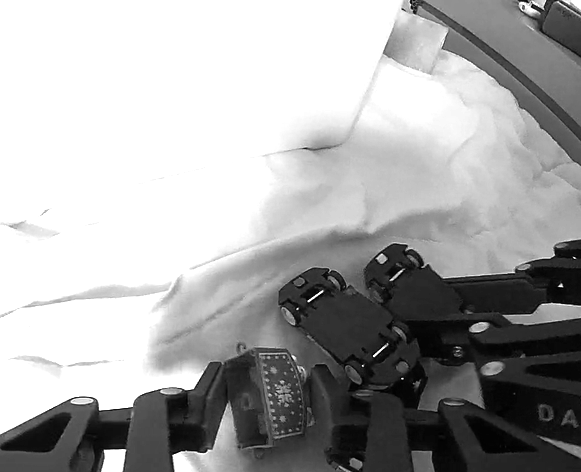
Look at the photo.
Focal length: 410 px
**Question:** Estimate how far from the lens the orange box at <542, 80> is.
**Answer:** 32.0 centimeters

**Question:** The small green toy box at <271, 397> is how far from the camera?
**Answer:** 13.0 centimeters

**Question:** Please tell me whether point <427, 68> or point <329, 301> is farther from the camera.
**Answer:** Point <427, 68>

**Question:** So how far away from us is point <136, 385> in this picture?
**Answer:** 14.7 centimeters

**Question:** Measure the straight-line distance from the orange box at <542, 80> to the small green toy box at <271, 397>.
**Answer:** 37.7 centimeters

